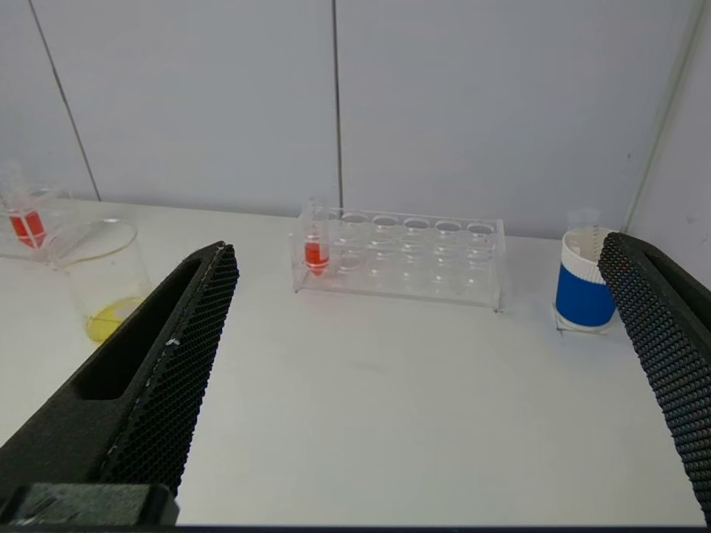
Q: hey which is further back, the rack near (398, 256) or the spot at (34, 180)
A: the spot at (34, 180)
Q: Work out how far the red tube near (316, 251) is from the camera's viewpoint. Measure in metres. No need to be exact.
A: 0.55 m
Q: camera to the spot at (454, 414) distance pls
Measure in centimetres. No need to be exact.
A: 41 cm
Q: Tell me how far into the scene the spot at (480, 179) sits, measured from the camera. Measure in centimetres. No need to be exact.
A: 65 cm
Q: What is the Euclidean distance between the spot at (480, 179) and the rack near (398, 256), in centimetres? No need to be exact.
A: 17 cm
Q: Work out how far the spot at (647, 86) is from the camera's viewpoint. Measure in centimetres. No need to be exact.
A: 55 cm
